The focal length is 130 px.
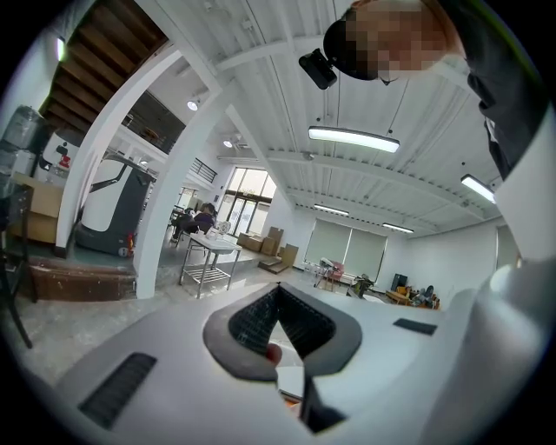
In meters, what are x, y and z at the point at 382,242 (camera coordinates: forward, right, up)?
(4.118, 3.962, -0.861)

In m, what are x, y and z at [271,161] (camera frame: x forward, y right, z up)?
(2.890, -0.134, 1.347)

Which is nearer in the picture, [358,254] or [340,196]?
[340,196]

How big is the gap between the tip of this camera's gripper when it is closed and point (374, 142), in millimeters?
1878

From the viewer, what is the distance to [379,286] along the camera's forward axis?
3.94 meters

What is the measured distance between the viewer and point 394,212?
3219 millimetres

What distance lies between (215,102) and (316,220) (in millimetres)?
4627

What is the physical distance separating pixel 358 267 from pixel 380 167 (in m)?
3.83

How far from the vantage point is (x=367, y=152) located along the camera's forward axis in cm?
178.1

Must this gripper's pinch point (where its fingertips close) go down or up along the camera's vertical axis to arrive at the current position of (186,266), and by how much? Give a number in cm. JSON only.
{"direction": "down", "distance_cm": 63.1}

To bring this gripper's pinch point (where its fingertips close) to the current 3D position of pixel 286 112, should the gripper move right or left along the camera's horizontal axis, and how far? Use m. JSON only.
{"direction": "right", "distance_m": 0.124}

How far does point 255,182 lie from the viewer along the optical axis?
5.33 meters

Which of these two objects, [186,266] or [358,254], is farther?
[358,254]

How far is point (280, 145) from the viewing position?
243.1 centimetres

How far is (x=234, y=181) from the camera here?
560.8 centimetres

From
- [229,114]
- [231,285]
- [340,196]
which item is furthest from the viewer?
[340,196]

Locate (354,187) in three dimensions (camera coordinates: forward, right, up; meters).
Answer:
(2.974, 1.928, 0.804)

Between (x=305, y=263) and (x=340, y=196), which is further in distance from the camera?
(x=305, y=263)

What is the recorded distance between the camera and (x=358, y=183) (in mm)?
2758

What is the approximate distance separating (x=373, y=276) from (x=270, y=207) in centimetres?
495.9

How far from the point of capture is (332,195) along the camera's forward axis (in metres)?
3.93

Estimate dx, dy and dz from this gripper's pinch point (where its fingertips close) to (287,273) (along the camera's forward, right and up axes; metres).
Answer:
(4.253, 0.335, -1.837)

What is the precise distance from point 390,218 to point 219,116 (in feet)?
15.93

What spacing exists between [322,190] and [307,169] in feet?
3.56

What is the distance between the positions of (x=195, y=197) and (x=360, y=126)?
7195 mm

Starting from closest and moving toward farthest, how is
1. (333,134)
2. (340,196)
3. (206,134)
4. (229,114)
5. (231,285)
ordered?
(206,134), (333,134), (229,114), (231,285), (340,196)

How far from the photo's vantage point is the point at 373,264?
13.575 ft
